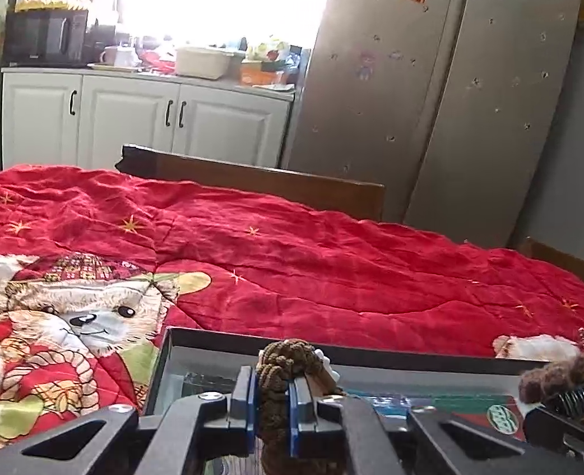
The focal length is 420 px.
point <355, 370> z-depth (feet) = 0.9
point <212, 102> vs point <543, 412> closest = point <543, 412>
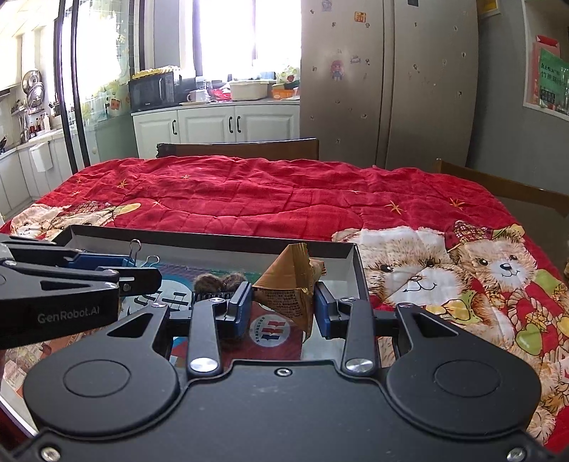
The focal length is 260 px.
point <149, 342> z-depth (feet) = 0.2
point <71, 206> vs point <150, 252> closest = point <150, 252>
